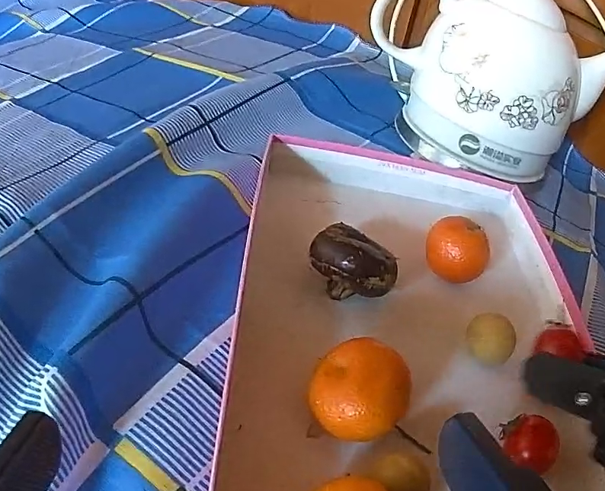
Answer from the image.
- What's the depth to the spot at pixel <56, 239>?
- 22.7 cm
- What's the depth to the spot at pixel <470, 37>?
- 33.2 cm
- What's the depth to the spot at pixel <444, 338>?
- 23.9 cm
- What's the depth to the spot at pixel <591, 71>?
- 34.2 cm
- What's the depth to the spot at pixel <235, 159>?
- 32.3 cm
